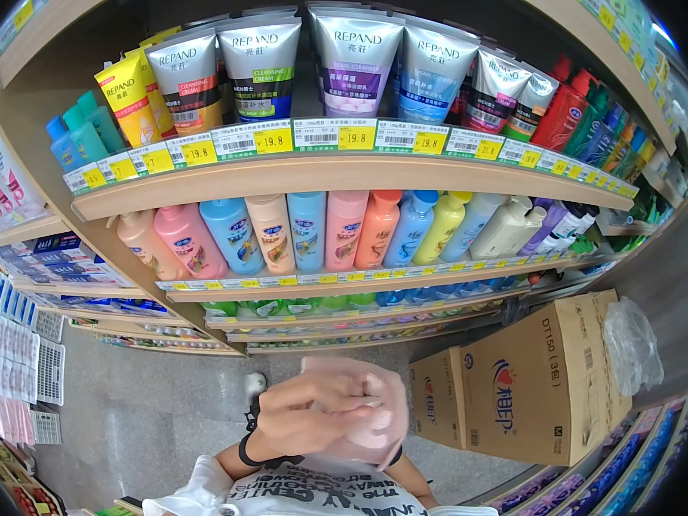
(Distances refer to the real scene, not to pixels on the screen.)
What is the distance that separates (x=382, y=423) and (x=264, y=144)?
0.28 metres

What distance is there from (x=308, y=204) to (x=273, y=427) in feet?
0.96

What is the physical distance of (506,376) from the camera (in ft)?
2.04

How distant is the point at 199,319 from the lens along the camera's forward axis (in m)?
0.68

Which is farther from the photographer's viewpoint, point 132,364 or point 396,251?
point 132,364

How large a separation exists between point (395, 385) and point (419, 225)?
0.30 metres

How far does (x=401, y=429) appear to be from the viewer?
201 millimetres

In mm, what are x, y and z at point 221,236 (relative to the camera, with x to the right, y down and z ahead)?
(-203, -36, 403)

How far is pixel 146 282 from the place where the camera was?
0.46 meters

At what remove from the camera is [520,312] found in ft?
3.47

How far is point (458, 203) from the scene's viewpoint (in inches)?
16.66

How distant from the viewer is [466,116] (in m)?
0.26

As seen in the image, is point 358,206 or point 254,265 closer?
point 358,206

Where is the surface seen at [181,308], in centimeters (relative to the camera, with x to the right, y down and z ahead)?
(-42.2, 13.4, 58.2)

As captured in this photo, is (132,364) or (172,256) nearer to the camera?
(172,256)

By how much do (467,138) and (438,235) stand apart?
25.0 cm

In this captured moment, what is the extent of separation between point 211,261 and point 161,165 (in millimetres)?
267

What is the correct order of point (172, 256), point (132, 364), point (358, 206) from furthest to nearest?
1. point (132, 364)
2. point (172, 256)
3. point (358, 206)

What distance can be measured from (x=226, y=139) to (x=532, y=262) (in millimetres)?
764

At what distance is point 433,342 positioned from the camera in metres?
1.44

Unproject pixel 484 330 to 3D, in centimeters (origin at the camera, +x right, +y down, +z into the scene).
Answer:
(86.4, 44.3, 140.6)

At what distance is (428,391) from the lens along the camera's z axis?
1084 mm

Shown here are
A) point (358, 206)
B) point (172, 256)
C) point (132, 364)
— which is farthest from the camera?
point (132, 364)
